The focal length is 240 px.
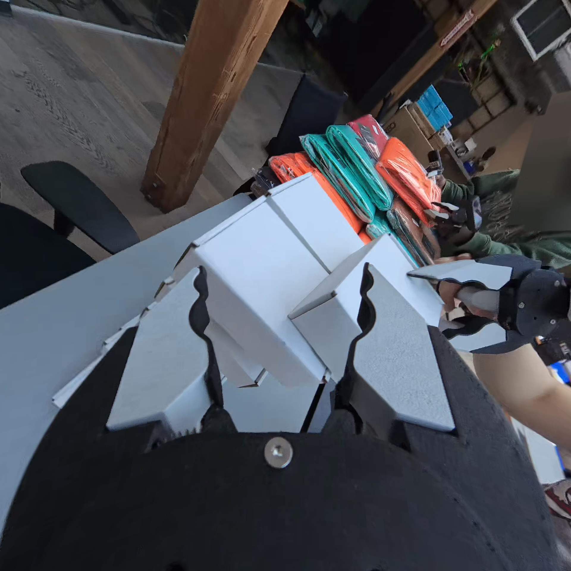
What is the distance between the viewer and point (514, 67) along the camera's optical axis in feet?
14.921

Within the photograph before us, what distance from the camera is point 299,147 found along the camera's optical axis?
1.177m

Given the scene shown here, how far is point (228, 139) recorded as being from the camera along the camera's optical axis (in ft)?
6.930

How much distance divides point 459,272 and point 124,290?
539 millimetres

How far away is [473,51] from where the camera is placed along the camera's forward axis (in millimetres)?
4648

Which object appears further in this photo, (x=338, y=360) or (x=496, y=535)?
(x=338, y=360)

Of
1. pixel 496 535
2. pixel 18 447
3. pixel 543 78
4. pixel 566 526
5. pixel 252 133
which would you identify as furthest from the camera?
pixel 543 78

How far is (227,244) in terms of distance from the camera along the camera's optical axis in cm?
19.5

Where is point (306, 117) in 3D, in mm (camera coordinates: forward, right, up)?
(1064, 92, 748)

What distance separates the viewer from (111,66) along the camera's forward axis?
1.616m

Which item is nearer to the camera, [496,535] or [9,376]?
[496,535]

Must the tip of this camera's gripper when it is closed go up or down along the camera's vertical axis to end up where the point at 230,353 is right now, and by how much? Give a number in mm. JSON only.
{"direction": "down", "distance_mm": 90}

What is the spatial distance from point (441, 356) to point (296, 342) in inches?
5.14

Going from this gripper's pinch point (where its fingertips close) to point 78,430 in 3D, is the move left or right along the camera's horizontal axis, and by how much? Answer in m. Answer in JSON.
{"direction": "left", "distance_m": 0.049}

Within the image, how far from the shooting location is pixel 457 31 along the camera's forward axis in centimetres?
359.3

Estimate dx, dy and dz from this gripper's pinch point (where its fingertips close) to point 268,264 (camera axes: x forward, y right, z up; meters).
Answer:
(0.061, -0.015, 0.005)

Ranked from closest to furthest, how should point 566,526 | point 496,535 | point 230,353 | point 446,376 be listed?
point 496,535
point 446,376
point 230,353
point 566,526

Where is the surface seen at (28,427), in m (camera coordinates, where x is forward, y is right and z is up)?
(0.327, -0.351, -0.194)

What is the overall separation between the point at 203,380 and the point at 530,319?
33.6 centimetres

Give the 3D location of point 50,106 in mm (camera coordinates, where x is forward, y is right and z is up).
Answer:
(1259, -1234, 938)

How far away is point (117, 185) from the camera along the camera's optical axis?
131.4 cm

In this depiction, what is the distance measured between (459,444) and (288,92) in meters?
4.448

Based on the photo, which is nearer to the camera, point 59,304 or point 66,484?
point 66,484

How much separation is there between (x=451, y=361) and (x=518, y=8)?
6521 millimetres

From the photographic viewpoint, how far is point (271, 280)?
0.684ft

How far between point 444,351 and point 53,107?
199.4 cm

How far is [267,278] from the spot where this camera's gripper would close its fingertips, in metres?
0.057
